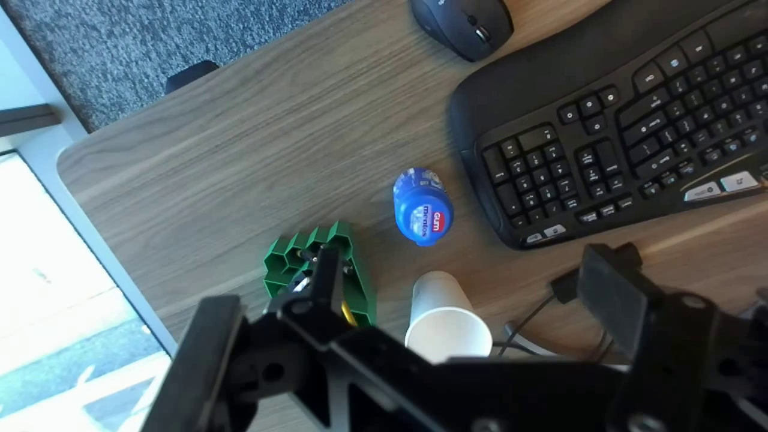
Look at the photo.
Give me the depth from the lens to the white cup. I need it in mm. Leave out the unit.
477
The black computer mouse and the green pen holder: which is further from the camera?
green pen holder
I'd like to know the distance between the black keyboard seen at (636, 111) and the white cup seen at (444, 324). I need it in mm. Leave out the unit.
291
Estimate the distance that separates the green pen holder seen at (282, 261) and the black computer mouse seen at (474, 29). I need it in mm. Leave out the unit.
325
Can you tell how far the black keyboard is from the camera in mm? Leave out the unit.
436
